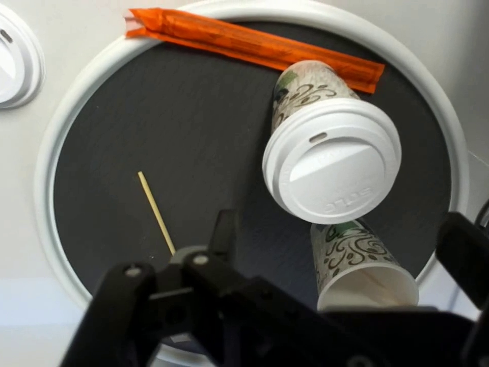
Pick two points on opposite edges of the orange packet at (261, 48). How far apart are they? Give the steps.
True span: about 21.9 cm
Endpoints: (126, 18), (380, 76)
Apparent span = sqrt((380 - 126)^2 + (76 - 18)^2) = 261 px
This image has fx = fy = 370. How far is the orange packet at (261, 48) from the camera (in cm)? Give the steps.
Distance from the camera = focal length * true span / apparent span = 370 * 21.9 / 261 = 31.0 cm
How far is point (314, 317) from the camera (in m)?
0.08
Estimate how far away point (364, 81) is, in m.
0.33
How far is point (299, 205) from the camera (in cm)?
24.6
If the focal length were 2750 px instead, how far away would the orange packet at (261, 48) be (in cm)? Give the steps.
Distance from the camera = focal length * true span / apparent span = 2750 * 21.9 / 261 = 230.7 cm
